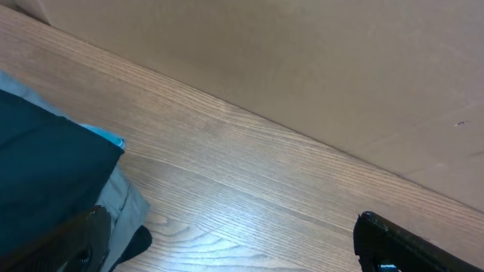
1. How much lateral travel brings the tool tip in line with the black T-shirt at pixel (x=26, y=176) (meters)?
left: 0.225 metres
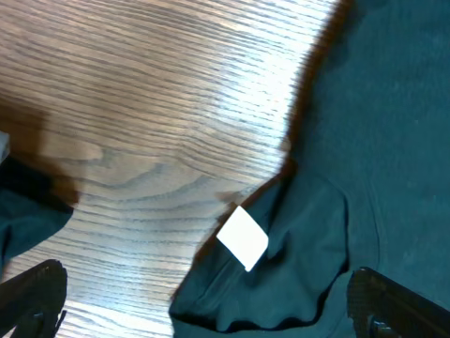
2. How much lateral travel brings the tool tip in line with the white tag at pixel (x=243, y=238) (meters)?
right: 0.024 metres
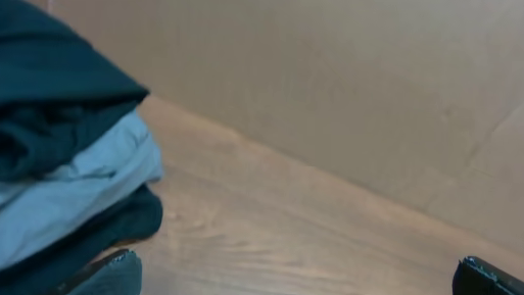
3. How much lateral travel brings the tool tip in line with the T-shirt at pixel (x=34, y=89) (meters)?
left: 0.207 metres
